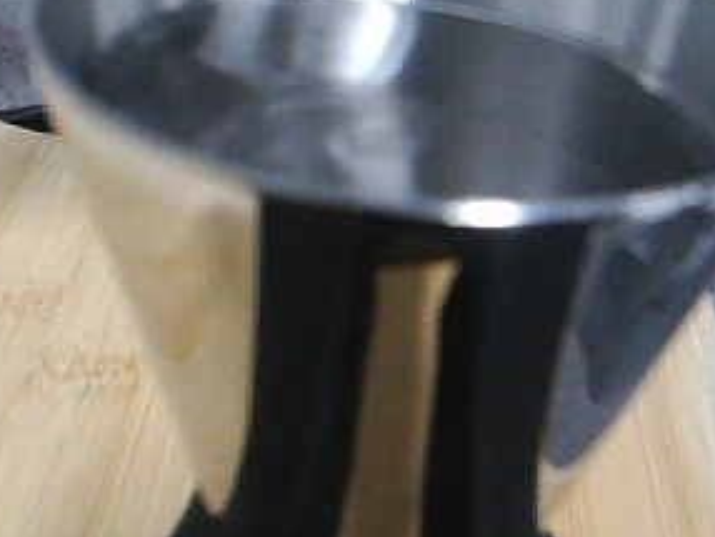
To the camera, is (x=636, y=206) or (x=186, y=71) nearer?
(x=636, y=206)

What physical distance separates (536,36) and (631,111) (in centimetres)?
1.1

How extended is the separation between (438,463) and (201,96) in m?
0.045

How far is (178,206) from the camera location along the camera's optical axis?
0.066 m

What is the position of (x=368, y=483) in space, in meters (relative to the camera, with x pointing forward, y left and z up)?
(0.073, -0.001, -0.013)

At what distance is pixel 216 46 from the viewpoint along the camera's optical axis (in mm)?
106

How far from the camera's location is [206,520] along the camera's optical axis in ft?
0.295

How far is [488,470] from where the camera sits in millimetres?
73

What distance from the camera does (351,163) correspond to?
0.109 meters

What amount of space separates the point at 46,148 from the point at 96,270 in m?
0.053

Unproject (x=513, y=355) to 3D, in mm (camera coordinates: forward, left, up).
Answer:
(66, -8, -5)

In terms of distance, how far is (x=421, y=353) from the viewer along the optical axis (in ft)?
0.216

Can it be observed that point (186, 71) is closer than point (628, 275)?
No

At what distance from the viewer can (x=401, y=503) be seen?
0.074 m

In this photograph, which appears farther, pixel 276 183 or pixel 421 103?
pixel 421 103

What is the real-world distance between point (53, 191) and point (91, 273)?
3.3cm

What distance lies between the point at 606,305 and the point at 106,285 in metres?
0.200

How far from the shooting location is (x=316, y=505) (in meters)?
0.076

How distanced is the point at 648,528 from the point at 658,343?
0.154 m

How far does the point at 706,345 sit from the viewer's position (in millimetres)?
264

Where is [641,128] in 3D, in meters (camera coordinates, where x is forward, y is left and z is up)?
(0.104, -0.024, 0.012)
